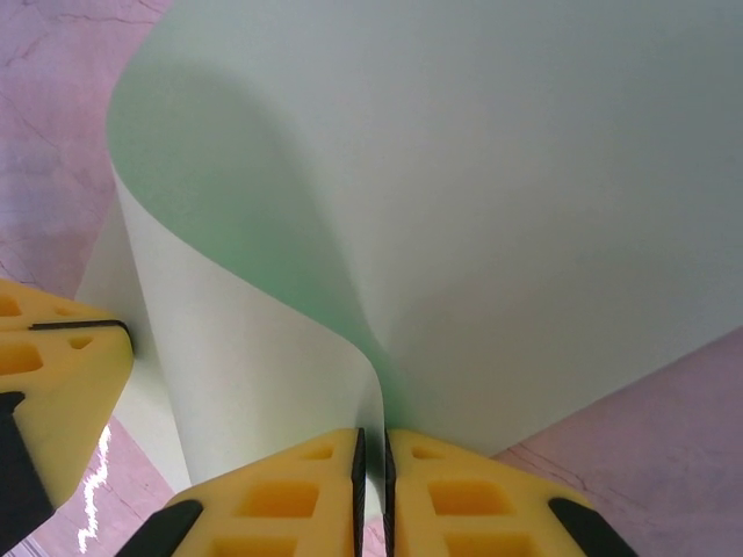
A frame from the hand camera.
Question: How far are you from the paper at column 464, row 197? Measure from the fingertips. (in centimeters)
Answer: 5.4

